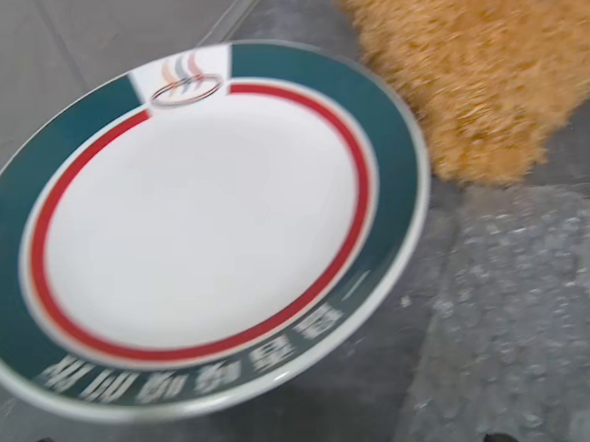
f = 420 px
So is pixel (x=554, y=372) further from the camera than 90 millimetres, would you say? (yes/no)
=> Yes
Find the real distance, not the image one, between pixel (x=144, y=238) and pixel (x=438, y=96). No need to be exact. Spell it out.
=> One hundred forty-eight millimetres
how far away is pixel (x=438, y=96) from the camera in this shot
No need to be exact. Spell it out.
=> One hundred ninety-three millimetres
Give the depth of pixel (x=306, y=311) relative to the camera. No need to be exact. Spell it out.
=> One hundred forty-eight millimetres
What's the depth of pixel (x=220, y=228) in this frame? No need to be exact. Spell it out.
=> One hundred ninety-seven millimetres
What's the camera depth reading for pixel (x=144, y=238)? No need to be exact. Spell it out.
=> One hundred ninety-nine millimetres
Determine the distance from pixel (x=470, y=247) to pixel (x=74, y=410). No need to be exact. Spell it out.
=> One hundred sixty-nine millimetres
